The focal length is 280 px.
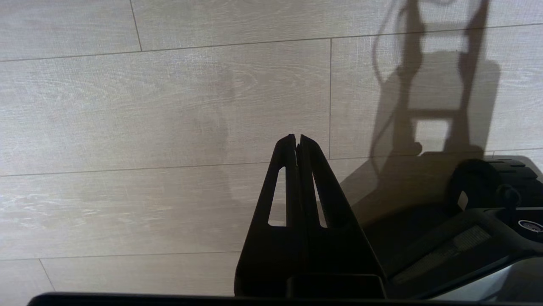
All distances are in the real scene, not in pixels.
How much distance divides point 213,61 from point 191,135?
0.422 feet

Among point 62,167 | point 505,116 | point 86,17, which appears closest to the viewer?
point 86,17

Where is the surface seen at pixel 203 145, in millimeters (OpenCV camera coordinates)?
(-120, -18, 479)

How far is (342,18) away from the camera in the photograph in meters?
0.398

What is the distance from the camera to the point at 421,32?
1.324 feet

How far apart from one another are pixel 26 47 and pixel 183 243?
42.2 cm

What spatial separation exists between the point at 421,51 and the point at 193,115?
0.370m

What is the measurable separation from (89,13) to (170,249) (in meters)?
0.439

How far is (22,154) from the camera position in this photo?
1.623ft

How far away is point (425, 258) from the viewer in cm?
32.1

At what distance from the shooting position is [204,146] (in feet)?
1.574

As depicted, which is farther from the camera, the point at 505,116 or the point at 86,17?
the point at 505,116

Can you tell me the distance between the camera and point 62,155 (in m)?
0.494

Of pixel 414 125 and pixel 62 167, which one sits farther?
pixel 62 167

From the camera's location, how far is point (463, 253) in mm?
291

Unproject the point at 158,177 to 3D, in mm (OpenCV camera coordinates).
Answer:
(-209, 39, 505)

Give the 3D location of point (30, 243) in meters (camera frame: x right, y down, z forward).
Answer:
(-0.511, 0.185, 0.575)

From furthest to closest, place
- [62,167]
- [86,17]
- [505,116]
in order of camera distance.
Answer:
[62,167]
[505,116]
[86,17]

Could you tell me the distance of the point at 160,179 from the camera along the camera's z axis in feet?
1.665

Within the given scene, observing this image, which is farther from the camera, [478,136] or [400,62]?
[478,136]

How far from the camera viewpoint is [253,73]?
432 mm

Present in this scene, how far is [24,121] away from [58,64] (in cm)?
13.0

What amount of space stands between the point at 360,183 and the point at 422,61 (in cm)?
22.2
